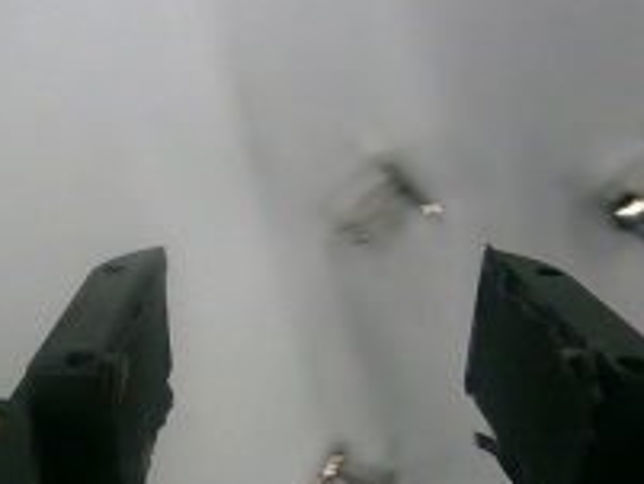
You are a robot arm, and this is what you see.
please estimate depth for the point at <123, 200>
165 millimeters

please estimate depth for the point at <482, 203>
172 millimeters

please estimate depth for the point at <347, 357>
177 millimeters

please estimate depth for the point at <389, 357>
178 millimeters

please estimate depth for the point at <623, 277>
179 millimeters

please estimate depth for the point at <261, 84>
163 millimeters

